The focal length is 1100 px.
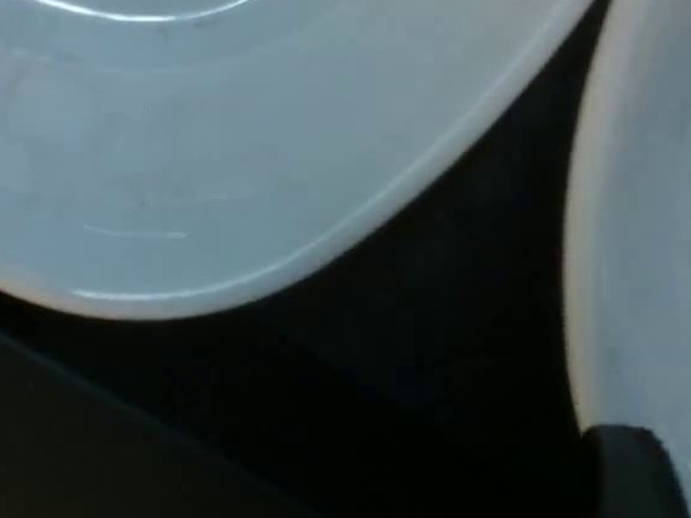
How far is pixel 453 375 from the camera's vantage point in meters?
0.168

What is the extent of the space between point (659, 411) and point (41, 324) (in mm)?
85

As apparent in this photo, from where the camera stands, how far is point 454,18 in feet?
0.463

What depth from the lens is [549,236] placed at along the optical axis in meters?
0.165

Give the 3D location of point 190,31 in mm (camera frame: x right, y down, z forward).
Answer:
(-21, -31, 150)

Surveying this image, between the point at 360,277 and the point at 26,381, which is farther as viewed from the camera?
the point at 360,277

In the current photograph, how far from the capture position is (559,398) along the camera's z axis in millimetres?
170

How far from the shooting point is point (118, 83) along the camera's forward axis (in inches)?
5.80

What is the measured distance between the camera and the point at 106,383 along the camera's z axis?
0.458ft

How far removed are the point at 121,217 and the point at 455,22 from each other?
0.161 feet

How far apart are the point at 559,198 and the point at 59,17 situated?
0.076 meters

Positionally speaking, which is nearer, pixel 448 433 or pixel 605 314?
pixel 605 314

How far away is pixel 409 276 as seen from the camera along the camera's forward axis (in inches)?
6.47

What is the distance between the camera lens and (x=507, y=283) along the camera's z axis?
6.53 inches

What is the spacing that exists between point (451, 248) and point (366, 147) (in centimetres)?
3.1

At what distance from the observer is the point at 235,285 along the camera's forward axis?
134 millimetres

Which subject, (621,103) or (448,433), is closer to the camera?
(621,103)

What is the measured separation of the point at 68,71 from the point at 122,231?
2.5 centimetres

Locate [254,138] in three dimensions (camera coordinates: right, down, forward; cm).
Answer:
(-1.2, -1.6, 14.4)

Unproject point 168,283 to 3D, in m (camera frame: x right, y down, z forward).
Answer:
(-0.021, 0.003, 0.134)

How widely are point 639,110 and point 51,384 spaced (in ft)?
0.273
